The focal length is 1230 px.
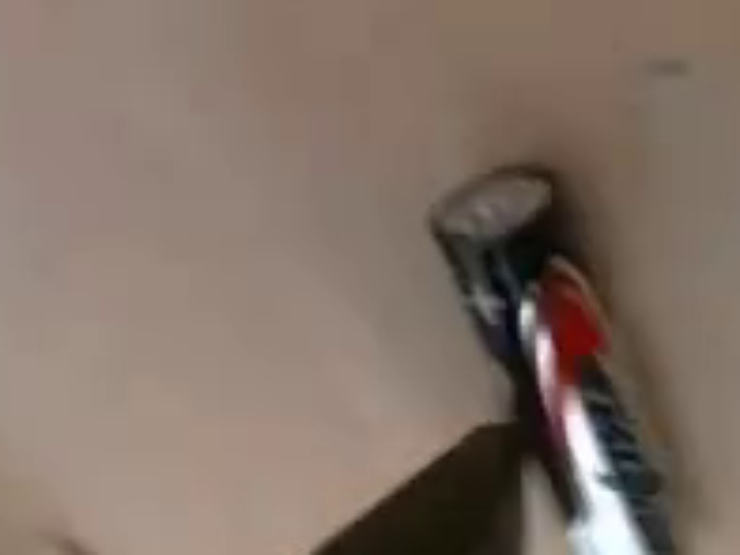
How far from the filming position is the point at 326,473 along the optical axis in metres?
0.096

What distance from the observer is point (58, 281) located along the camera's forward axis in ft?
0.302

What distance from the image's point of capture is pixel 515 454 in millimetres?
92

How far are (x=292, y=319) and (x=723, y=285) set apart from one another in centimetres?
3.0

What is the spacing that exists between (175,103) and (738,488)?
0.047m

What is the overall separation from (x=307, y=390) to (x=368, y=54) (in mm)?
27

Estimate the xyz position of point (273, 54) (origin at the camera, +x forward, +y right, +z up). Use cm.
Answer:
(7.7, -0.5, 1.4)

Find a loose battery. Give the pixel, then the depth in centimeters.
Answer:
[564,398], 8.1 centimeters

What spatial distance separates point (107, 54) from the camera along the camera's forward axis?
8.1 centimetres

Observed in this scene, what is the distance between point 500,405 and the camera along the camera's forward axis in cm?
8.8

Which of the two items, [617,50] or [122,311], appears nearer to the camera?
[617,50]

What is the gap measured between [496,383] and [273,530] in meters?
0.026

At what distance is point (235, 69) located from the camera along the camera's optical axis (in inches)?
3.09

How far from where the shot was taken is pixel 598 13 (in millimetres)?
69

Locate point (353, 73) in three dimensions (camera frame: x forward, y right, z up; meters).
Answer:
(0.076, -0.001, 0.012)

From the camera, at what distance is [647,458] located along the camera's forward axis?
0.276 ft
